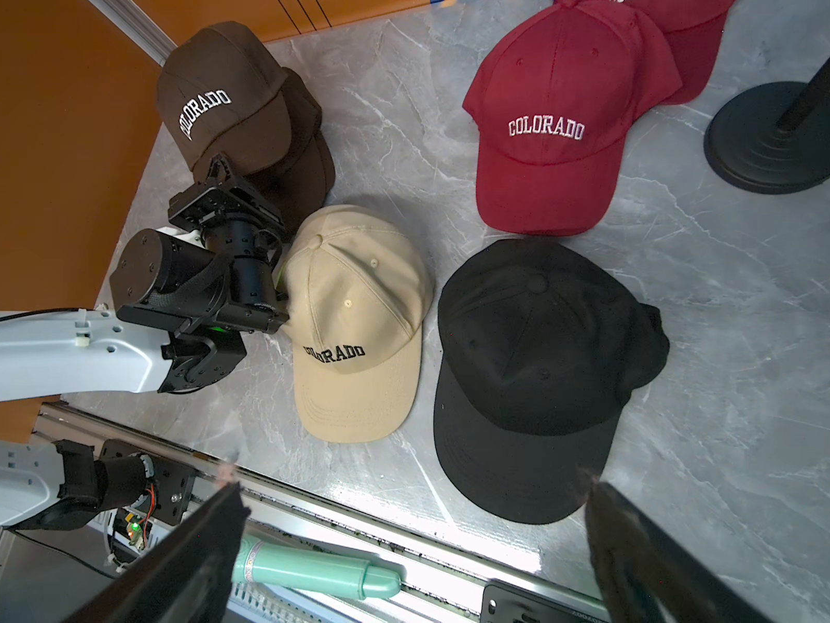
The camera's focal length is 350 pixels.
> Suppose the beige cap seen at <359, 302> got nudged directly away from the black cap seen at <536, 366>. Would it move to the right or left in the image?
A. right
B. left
B. left
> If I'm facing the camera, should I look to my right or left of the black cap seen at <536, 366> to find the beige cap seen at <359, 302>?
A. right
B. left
A. right
